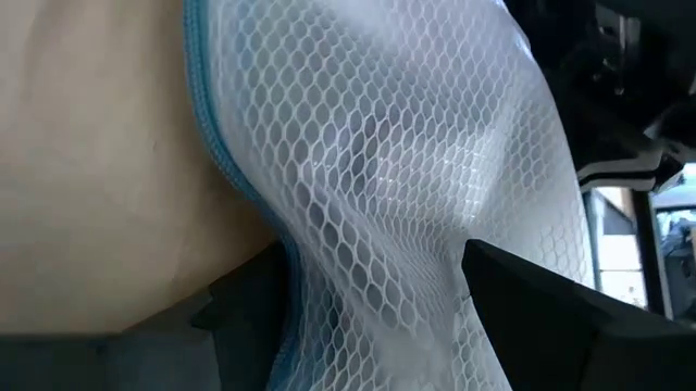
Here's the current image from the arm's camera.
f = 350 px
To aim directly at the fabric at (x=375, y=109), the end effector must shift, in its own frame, up.
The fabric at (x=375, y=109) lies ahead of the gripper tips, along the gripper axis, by 0.3 inches.
